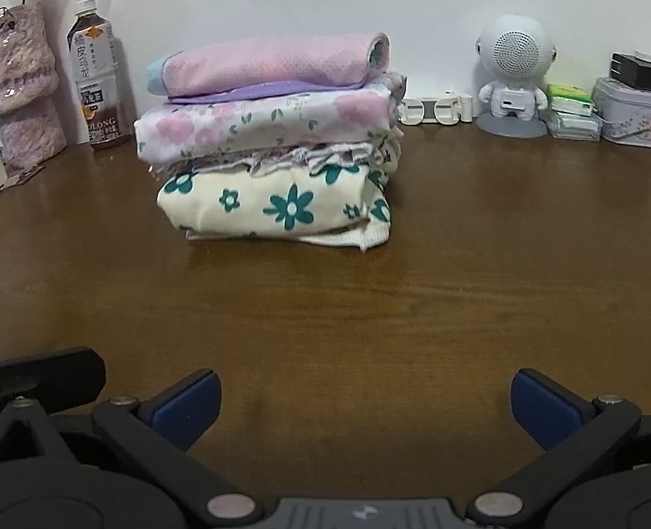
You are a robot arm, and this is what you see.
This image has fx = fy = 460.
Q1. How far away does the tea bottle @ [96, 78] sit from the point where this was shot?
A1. approx. 20.2 inches

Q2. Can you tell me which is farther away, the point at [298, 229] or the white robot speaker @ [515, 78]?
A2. the white robot speaker @ [515, 78]

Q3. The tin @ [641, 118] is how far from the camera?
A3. approx. 15.4 inches

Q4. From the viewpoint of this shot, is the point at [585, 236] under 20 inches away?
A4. yes

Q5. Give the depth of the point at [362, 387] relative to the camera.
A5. approx. 8.0 inches

